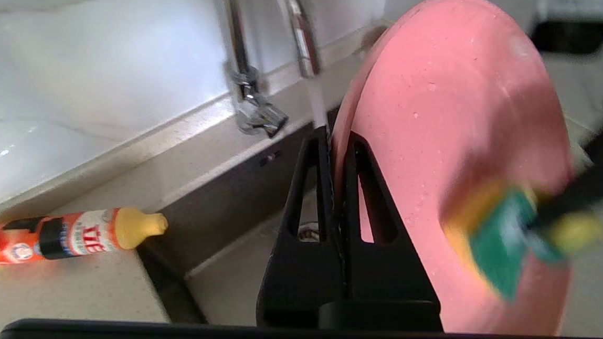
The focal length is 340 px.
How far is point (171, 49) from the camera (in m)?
0.436
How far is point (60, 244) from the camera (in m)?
0.393
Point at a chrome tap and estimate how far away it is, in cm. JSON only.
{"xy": [297, 24], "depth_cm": 28.2}
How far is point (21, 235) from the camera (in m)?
0.396
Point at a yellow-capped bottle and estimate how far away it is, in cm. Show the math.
Location: (61, 236)
Endpoints: (61, 215), (66, 257)
Span in pixels = sqrt((66 - 61)^2 + (257 - 215)^2) = 42 px
True span ≈ 5.0 cm
Distance = focal length * true span / span in pixels = 340 * 5.0 / 42 = 40.5 cm
